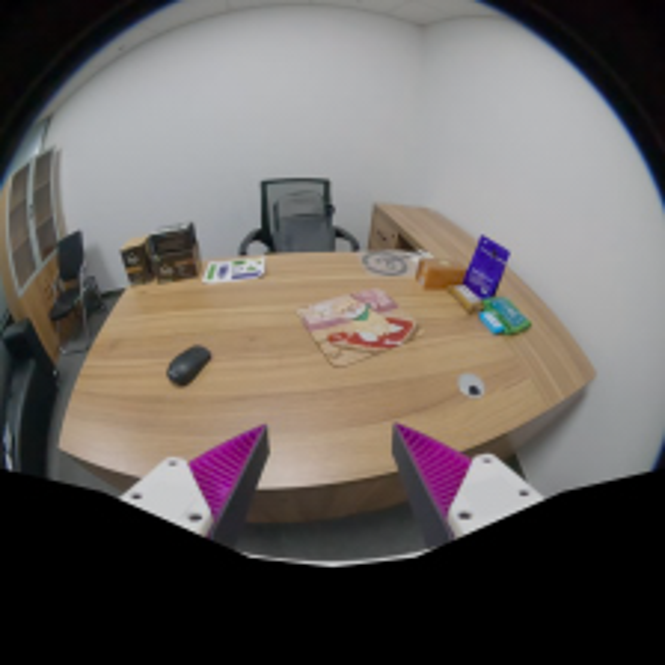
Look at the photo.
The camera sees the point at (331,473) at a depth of 358 mm.
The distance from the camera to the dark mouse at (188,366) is 447 mm.
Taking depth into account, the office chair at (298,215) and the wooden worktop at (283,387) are 1126 mm apart.
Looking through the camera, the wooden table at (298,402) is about 448 mm away.
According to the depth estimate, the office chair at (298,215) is 1314 mm from the camera.
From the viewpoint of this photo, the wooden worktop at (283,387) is 469 mm away.
